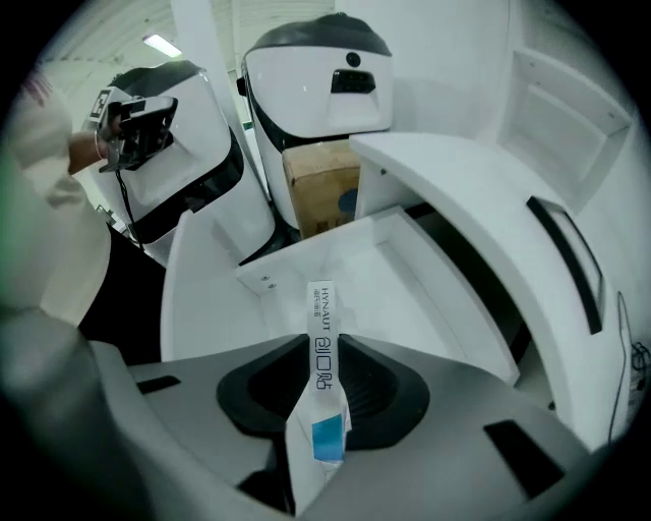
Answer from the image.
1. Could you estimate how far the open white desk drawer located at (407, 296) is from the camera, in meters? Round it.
Looks like 0.24 m.
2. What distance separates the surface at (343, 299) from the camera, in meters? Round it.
Maybe 0.25 m.
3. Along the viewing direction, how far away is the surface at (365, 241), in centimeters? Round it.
27 cm from the camera.
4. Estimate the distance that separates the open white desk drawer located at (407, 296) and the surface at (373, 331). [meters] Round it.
It comes to 0.08 m.
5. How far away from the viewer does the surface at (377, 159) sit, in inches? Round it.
Looks like 6 in.
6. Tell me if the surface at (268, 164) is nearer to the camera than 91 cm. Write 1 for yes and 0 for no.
1
